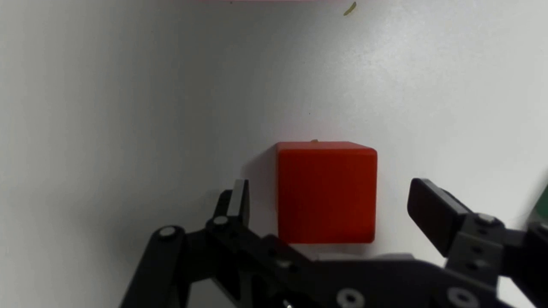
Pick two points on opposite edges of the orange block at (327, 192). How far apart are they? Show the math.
Real size ≈ 5.0 cm
Edge pixels: (276, 192), (376, 192)
Size in the image = 376 - 276 = 100 px
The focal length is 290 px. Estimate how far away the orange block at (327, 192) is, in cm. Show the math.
Distance from the camera = focal length * real size / size in the image = 290 * 5.0 / 100 = 14.5 cm
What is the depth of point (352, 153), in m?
0.14
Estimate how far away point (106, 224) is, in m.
0.20
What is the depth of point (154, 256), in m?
0.10
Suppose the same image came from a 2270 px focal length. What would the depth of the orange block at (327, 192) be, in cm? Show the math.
Distance from the camera = focal length * real size / size in the image = 2270 * 5.0 / 100 = 113.5 cm
